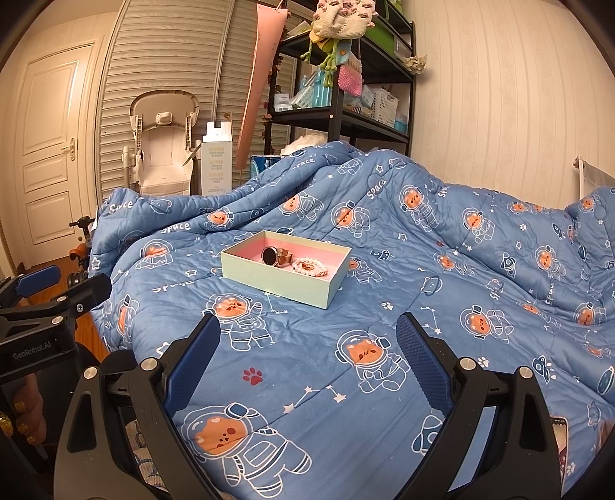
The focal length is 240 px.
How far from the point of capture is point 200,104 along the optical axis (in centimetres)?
132.7

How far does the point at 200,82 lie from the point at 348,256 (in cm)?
167.0

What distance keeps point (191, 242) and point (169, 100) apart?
1.275m

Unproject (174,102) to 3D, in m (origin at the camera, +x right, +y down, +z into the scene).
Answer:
(-0.854, -0.940, 1.134)

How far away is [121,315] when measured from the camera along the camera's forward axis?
29.3 cm

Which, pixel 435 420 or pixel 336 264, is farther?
pixel 336 264

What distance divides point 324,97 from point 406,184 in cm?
60.8

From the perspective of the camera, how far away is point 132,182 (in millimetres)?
1121

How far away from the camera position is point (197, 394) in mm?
183

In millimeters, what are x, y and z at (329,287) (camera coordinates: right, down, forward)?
(33, 56, 336)

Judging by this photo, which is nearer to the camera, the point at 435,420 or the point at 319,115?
the point at 435,420

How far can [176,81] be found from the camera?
1.131m

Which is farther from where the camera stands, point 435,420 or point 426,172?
point 426,172

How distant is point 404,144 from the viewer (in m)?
1.374

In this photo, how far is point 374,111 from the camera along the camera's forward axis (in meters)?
1.072

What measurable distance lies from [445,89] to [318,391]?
1659mm

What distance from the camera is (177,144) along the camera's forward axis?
4.240 feet
